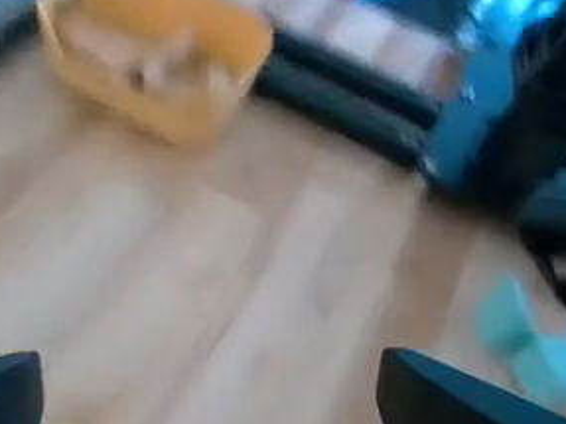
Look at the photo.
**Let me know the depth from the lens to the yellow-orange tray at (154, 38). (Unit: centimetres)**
I'd estimate 49.0 cm.

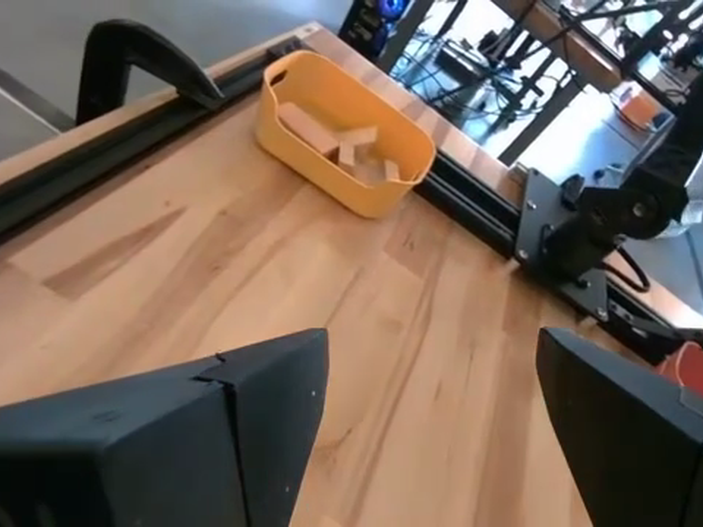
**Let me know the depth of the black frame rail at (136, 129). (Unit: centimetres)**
I'd estimate 35.1 cm.

